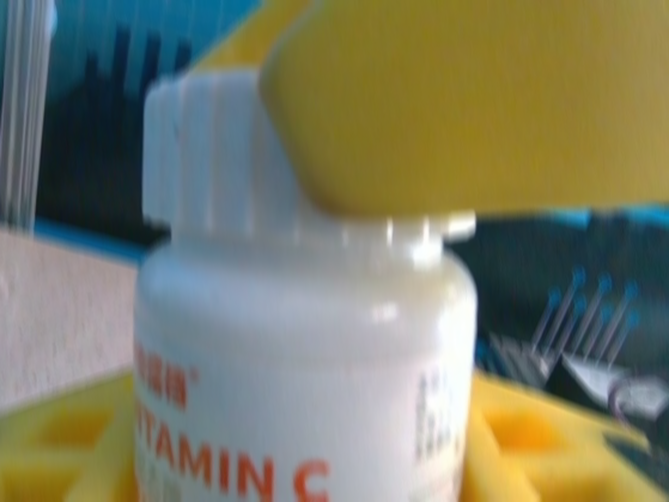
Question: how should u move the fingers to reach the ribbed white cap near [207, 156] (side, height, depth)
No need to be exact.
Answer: 0 in to the left; 2 in up; 1 in back

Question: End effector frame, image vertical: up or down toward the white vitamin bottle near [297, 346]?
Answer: Up

